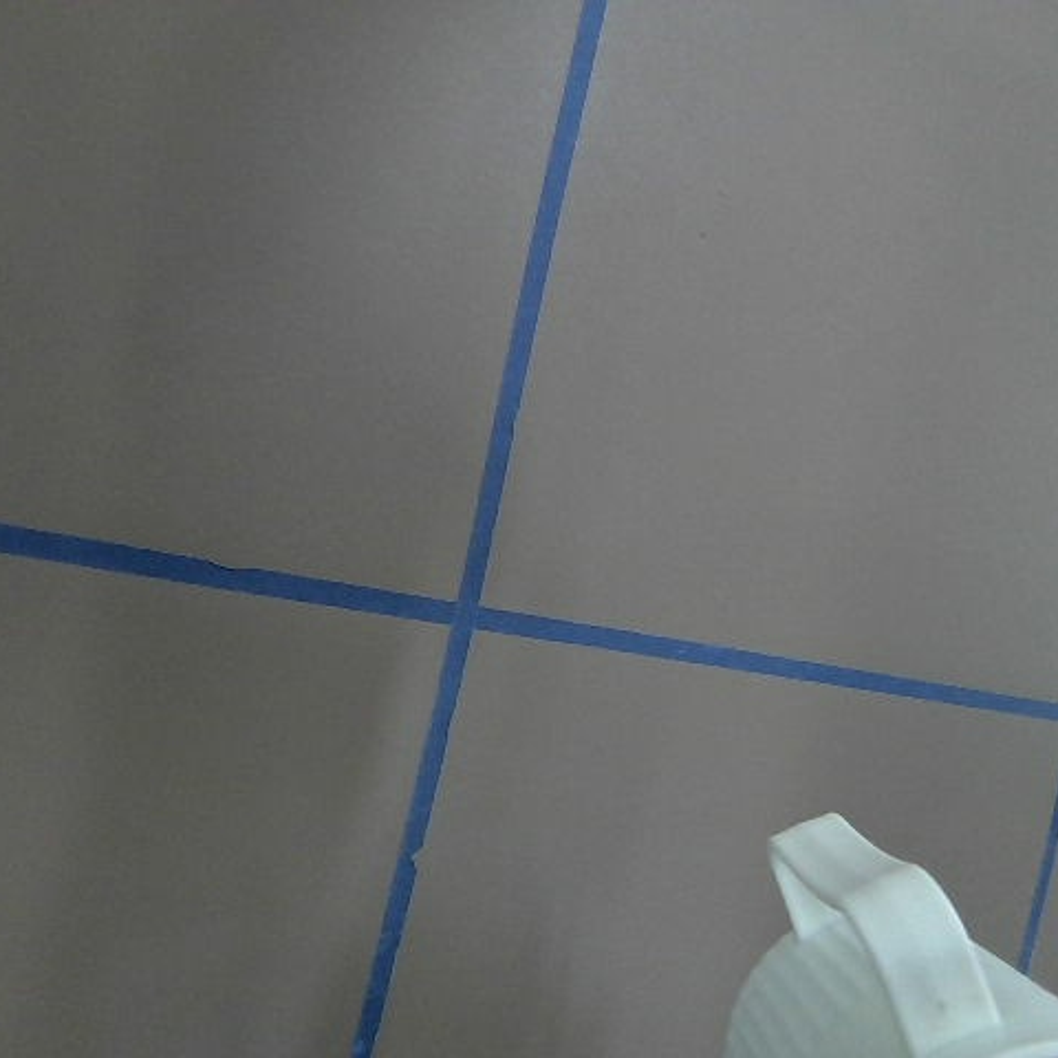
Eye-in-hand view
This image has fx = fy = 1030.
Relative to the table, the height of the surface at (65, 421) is 0 centimeters.
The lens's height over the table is 40 centimeters.
